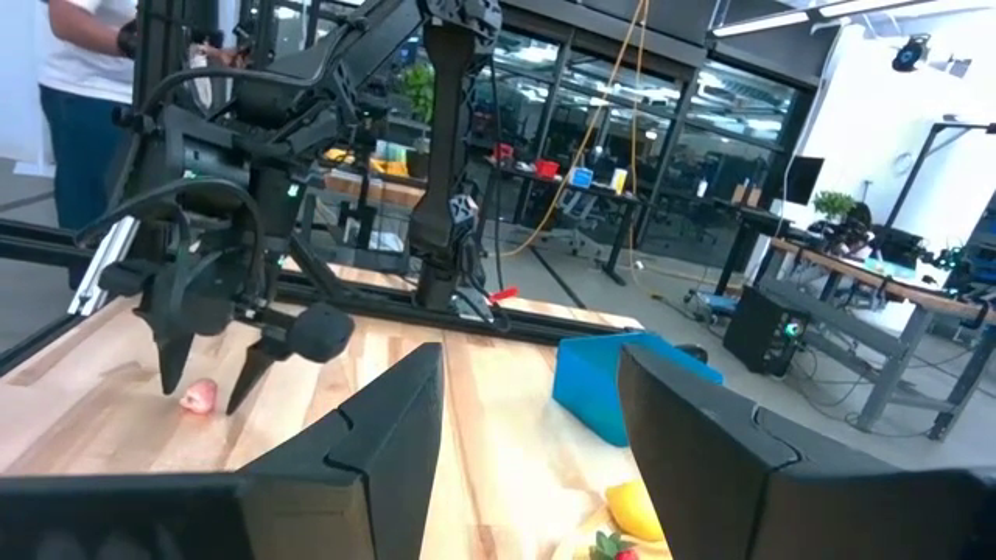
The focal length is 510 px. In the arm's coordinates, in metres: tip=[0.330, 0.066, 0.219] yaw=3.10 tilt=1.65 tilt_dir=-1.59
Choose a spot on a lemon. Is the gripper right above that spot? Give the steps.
Lemon: pixel (627, 497)
Where the gripper would land: below the image
Gap right in the image ~ 0.150 m
Gap up in the image ~ 0.243 m
Image right, in the arm's axes = (cos(yaw), sin(yaw)) = (cos(3.10), sin(3.10)) = (-0.999, 0.042)
Image up, in the arm's axes = (-sin(yaw), cos(yaw)) = (-0.042, -0.999)
Move = gap right * image right + gap up * image up = 0.150 * (-0.999, 0.042) + 0.243 * (-0.042, -0.999) = (-0.160, -0.236) m
Goal = tip + move = (0.330, 0.066) + (-0.160, -0.236) = (0.170, -0.170) m
Length of the move = sqrt((-0.160)**2 + (-0.236)**2) = 0.285 m
Lined up (within 0.02 m)? 0.285 >= 0.02, so no
